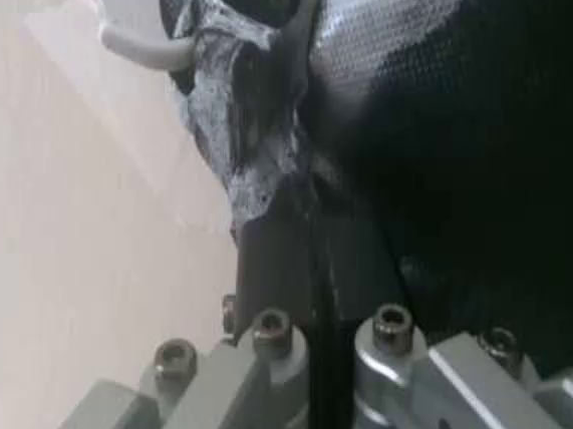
Tell me if the spot at column 455, row 372 is farther away than the spot at column 430, row 162. No.
distance the spot at column 334, row 283 and the spot at column 540, row 38
[inches] 2.1in.
The spot at column 540, row 38 and the spot at column 224, row 422: which one is nearer to the camera? The spot at column 224, row 422.
Please estimate how far the spot at column 430, row 162 lies from the spot at column 224, row 422. [inches] 2.6in.
